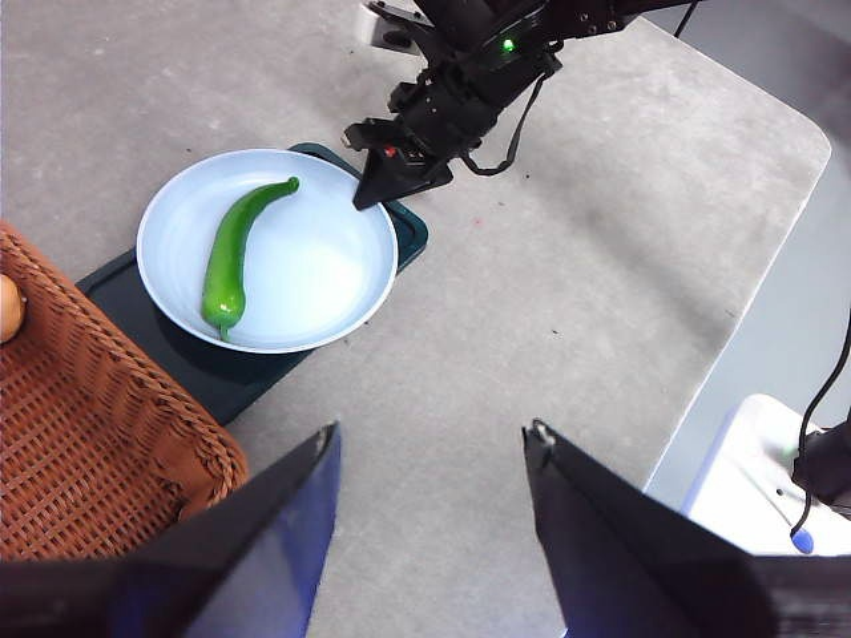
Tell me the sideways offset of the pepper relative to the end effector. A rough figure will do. Left: 16 centimeters.
